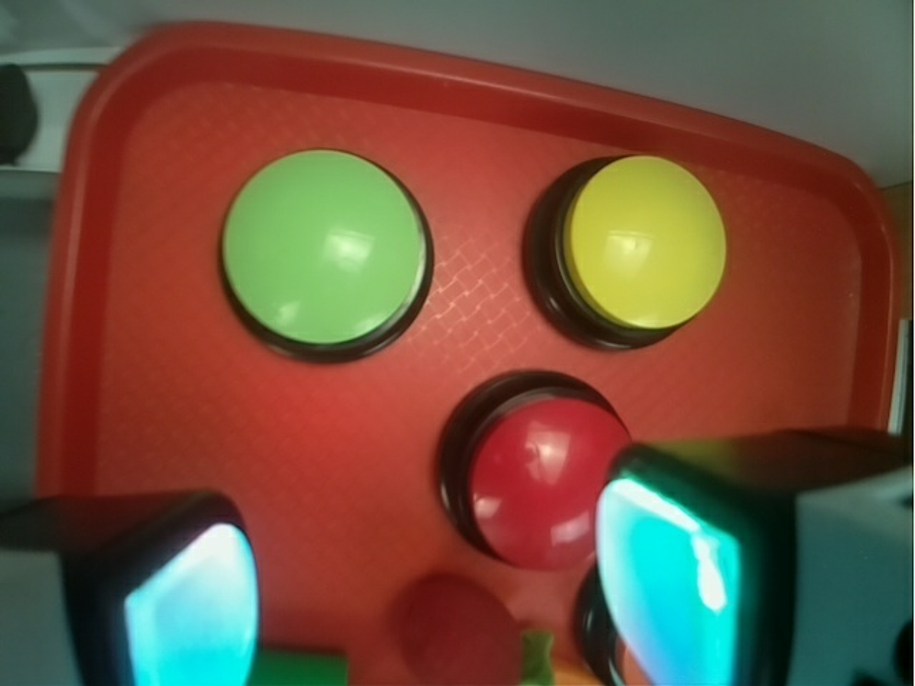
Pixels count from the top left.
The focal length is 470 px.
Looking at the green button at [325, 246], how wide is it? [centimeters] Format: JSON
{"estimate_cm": 7.2}
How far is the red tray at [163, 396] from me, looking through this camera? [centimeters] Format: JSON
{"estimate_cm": 19.0}
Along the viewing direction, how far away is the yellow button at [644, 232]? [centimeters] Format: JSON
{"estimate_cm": 18.1}
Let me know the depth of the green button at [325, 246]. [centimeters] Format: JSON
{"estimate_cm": 16.7}
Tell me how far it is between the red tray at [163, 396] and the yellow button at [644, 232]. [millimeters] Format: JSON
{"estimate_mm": 204}
